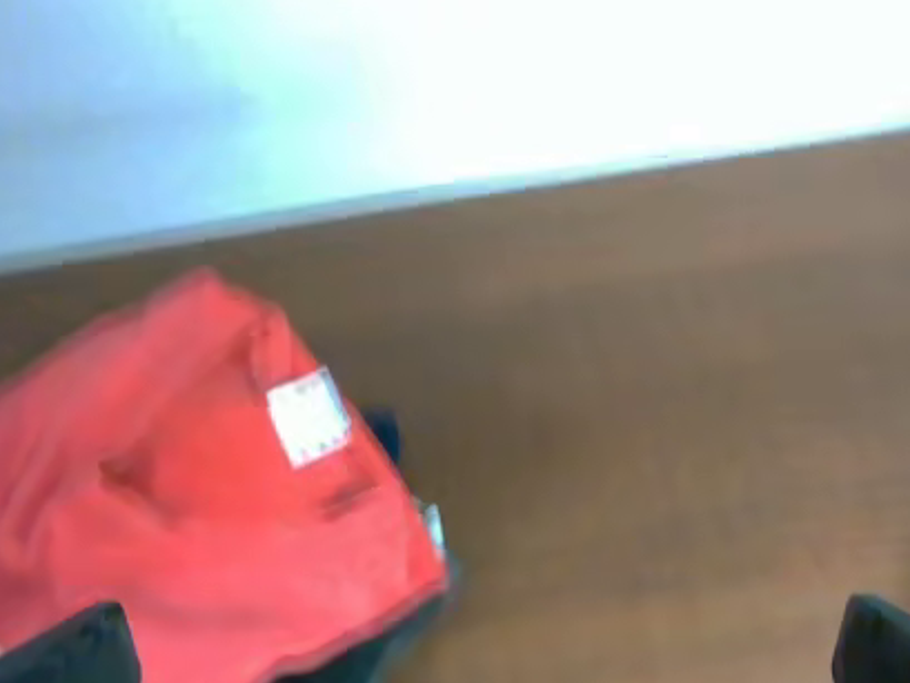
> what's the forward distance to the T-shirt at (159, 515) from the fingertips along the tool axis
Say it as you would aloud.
Nineteen centimetres.
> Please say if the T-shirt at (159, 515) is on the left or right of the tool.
Left.
